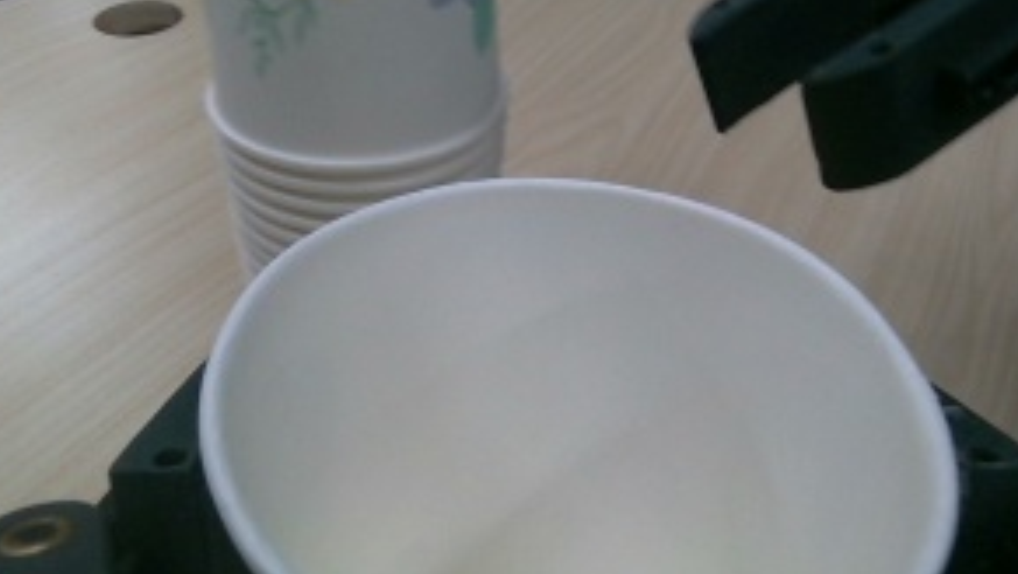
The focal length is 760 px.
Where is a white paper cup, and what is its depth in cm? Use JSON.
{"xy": [582, 460], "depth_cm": 10.5}
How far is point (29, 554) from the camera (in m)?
0.062
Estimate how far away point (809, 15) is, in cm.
15.3
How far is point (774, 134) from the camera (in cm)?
37.1
